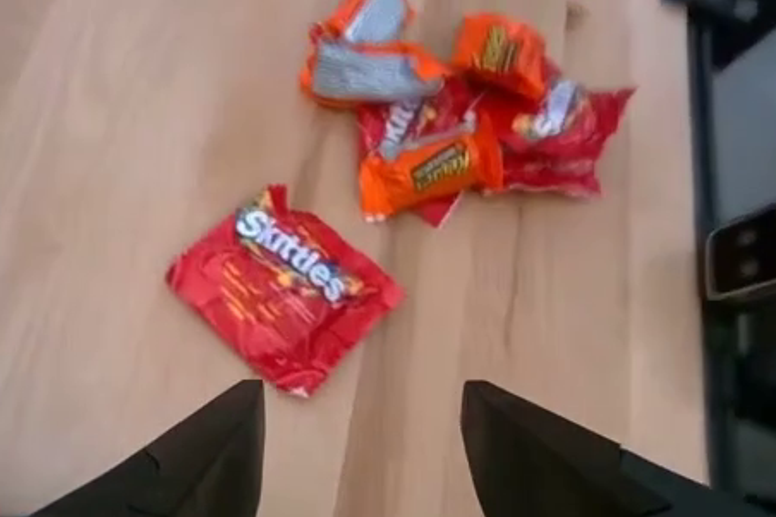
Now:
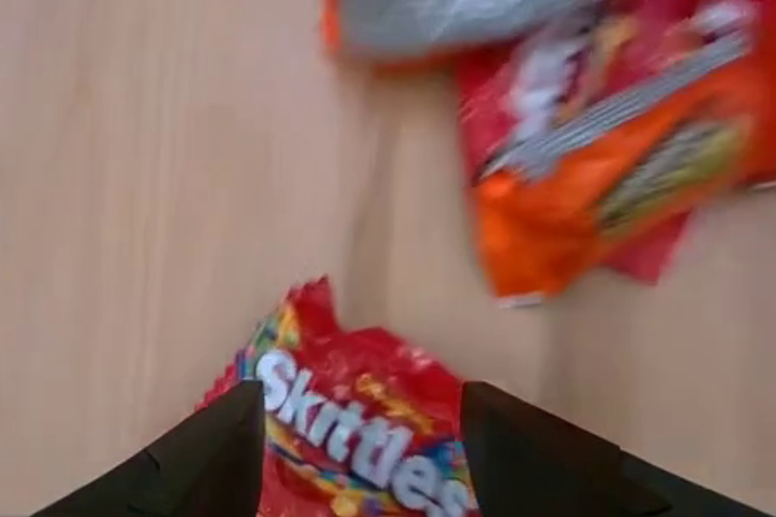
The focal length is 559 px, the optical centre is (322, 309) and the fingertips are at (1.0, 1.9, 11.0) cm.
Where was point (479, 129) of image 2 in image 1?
[368, 137]
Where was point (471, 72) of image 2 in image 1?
[367, 113]
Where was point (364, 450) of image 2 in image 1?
[297, 257]
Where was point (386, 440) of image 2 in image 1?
[308, 256]
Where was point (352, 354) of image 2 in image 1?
[296, 217]
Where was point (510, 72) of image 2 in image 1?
[386, 116]
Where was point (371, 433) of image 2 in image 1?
[301, 251]
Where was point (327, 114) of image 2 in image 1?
[295, 115]
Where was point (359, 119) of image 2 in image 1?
[311, 122]
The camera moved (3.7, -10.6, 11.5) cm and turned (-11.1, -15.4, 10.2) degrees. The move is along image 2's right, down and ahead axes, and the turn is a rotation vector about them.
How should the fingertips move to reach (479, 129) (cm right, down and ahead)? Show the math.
In image 1: (368, 137)
Lens distortion: small
Without the rotation = (368, 137) rotated by (11.1, 15.4, -10.2) degrees = (490, -26)
Shift in y = -26 − 129 = -155 px
Pixels from centre = -26 − 309 = -335 px
Depth = (focal length × move down − pixels from centre × move ahead) ÷ shift = (559 × (-10.6) − (-335) × 11.5) ÷ (-155) = (-5925.4 − (-3852.5)) ÷ (-155) = -2072.9 ÷ (-155) = 13.4 cm
Right of the camera = (x − centre x) × depth ÷ focal length = (479 − 322) × 13.4 ÷ 559 = 3.8 cm
Down from the camera = (y − centre y) × depth ÷ focal length = (129 − 309) × 13.4 ÷ 559 = -4.3 cm
Offset = (right, down, depth) − fingertips = (3.8, -4.3, 13.4) − (1.0, 1.9, 11.0) = (2.8, -6.2, 2.4) cm
Between the fingers? no
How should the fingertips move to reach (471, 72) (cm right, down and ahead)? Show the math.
In image 1: (367, 113)
Lens distortion: small
Without the rotation = (367, 113) rotated by (11.1, 15.4, -10.2) degrees = (485, -55)
Shift in y = -55 − 72 = -127 px
Pixels from centre = -55 − 309 = -364 px
Depth = (focal length × move down − pixels from centre × move ahead) ÷ shift = (559 × (-10.6) − (-364) × 11.5) ÷ (-127) = (-5925.4 − (-4186)) ÷ (-127) = -1739.4 ÷ (-127) = 13.7 cm
Right of the camera = (x − centre x) × depth ÷ focal length = (471 − 322) × 13.7 ÷ 559 = 3.7 cm
Down from the camera = (y − centre y) × depth ÷ focal length = (72 − 309) × 13.7 ÷ 559 = -5.8 cm
Offset = (right, down, depth) − fingertips = (3.7, -5.8, 13.7) − (1.0, 1.9, 11.0) = (2.7, -7.7, 2.7) cm
Between the fingers? no
